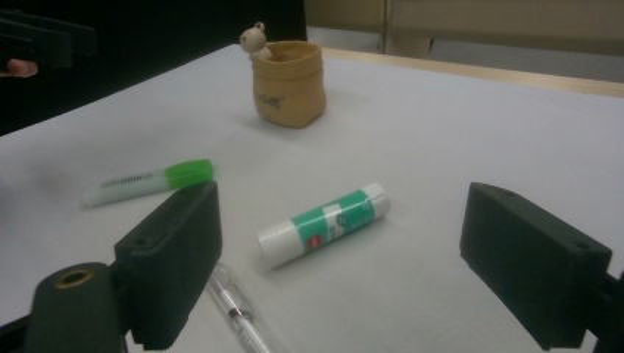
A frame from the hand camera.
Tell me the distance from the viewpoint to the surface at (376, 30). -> About 1686 millimeters
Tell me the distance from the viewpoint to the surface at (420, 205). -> About 249 millimeters
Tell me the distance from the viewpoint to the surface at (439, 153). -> About 298 millimeters
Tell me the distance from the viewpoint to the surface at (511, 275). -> About 72 millimeters
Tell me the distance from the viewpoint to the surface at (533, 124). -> About 318 millimeters
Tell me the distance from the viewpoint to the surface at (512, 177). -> About 262 millimeters
